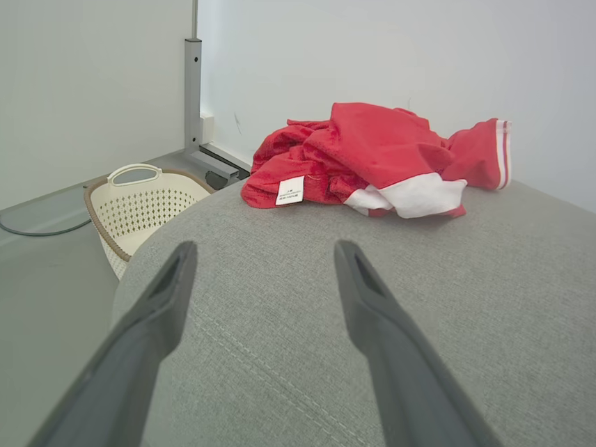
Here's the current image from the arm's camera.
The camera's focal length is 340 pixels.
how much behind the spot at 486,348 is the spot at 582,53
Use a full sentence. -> The offset in depth of the spot at 582,53 relative to the spot at 486,348 is 34.1 cm.
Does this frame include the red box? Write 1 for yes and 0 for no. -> 0
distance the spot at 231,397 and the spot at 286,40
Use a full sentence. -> From the spot at 231,397 to the spot at 286,40 it is 84.1 cm.
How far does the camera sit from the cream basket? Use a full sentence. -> The camera is separated from the cream basket by 77.6 cm.
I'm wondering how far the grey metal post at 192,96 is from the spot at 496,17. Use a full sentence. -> Measured in 3D, the distance from the spot at 496,17 to the grey metal post at 192,96 is 71.6 cm.
